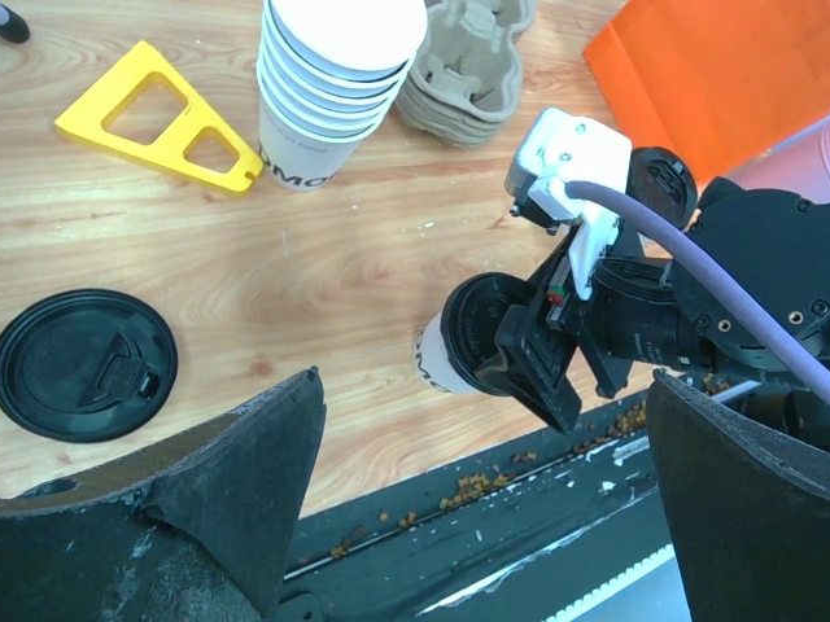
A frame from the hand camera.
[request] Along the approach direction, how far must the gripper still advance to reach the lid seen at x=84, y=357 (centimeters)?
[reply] 11.1 cm
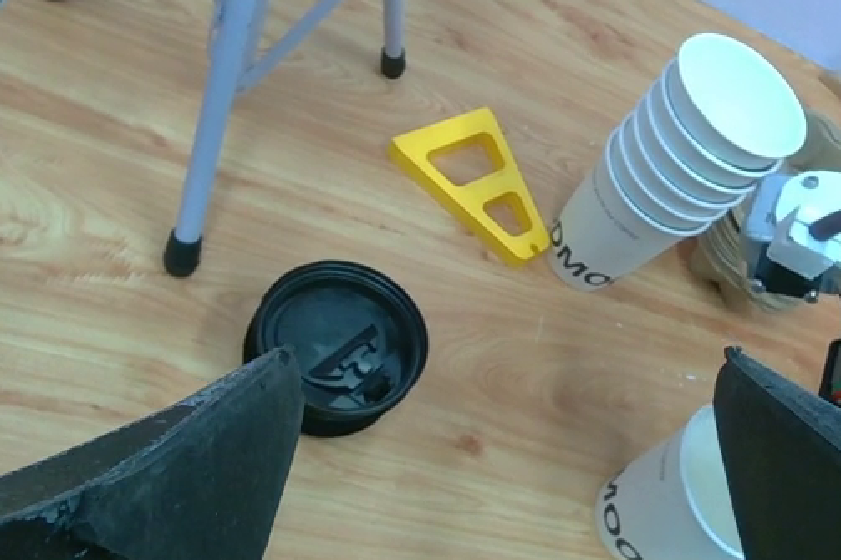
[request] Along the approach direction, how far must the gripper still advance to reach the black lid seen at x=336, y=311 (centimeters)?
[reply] 15.9 cm
